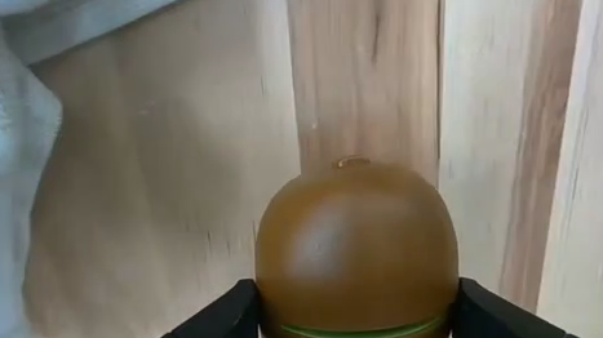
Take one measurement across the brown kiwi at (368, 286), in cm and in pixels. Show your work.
Real size ≈ 4.6 cm
Edge pixels: (257, 286), (457, 286)
Apparent size = 457 - 257 = 200 px
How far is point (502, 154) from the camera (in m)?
0.137
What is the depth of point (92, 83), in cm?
10.5
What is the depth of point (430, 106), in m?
0.126
